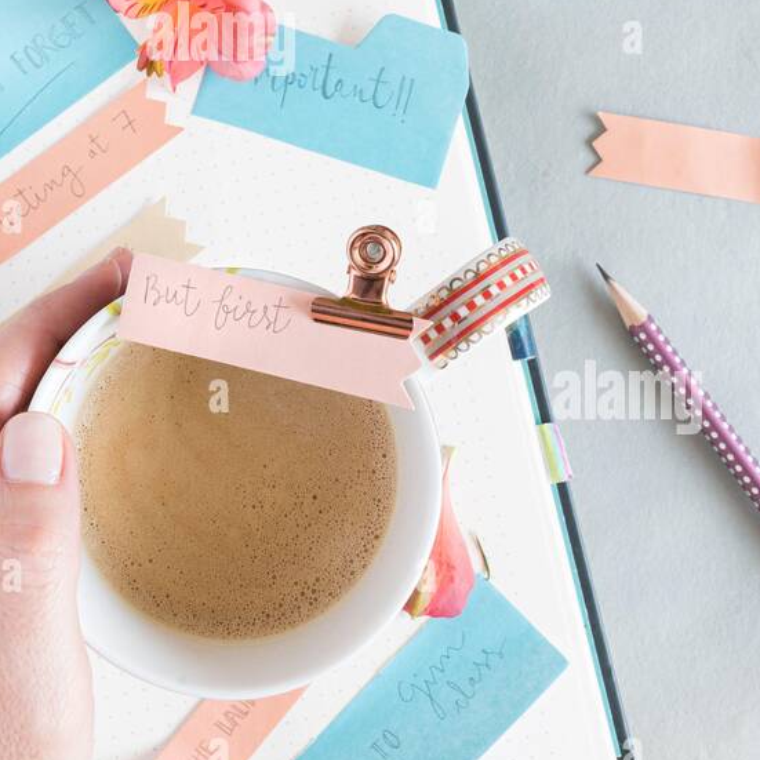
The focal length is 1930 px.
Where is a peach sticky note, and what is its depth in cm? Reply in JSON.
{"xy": [261, 333], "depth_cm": 36.5}
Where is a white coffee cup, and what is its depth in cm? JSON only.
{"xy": [286, 647], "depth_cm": 40.8}
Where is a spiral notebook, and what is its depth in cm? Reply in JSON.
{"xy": [224, 226], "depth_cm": 47.9}
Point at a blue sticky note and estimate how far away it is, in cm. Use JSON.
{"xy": [429, 735], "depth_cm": 47.0}
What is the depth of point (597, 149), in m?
0.49
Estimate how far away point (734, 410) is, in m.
0.48
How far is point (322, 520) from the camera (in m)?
0.42
